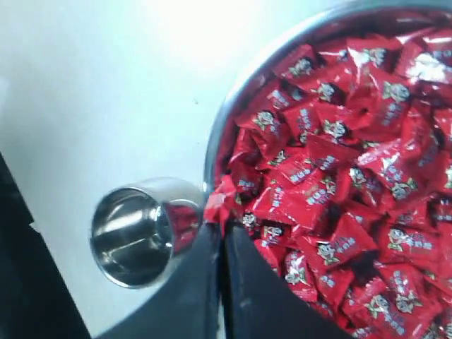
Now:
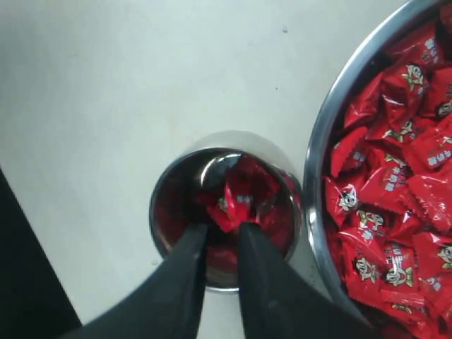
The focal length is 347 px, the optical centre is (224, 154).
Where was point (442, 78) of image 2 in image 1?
[289, 116]
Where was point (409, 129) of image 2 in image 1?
[283, 157]
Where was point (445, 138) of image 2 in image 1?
[305, 160]
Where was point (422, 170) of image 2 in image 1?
[289, 186]
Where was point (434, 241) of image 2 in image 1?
[310, 242]
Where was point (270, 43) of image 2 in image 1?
[188, 113]
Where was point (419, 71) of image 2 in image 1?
[270, 115]
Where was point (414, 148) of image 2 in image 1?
[279, 171]
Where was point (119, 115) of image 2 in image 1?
[103, 181]
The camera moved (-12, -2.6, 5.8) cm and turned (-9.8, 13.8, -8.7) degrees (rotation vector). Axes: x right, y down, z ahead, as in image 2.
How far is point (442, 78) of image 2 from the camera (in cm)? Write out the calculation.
Same point in image 1: (289, 116)
Lens distortion: small
Without the rotation = (289, 116) rotated by (9.8, -13.8, 8.7) degrees = (215, 60)
Shift in x = 215 - 442 = -227 px
Pixels from centre = 215 - 224 = -9 px
Depth = (focal length * move right - pixels from centre * move ahead) / shift = (347 * (-12) - (-9) * 5.8) / (-227) = (-4164 - (-52.2)) / (-227) = -4111.8 / (-227) = 18.1 cm
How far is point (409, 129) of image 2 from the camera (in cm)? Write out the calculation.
Same point in image 1: (283, 157)
Lens distortion: small
Without the rotation = (283, 157) rotated by (9.8, -13.8, 8.7) degrees = (203, 100)
Shift in x = 203 - 409 = -206 px
Pixels from centre = 203 - 224 = -21 px
Depth = (focal length * move right - pixels from centre * move ahead) / shift = (347 * (-12) - (-21) * 5.8) / (-206) = (-4164 - (-121.8)) / (-206) = -4042.2 / (-206) = 19.6 cm
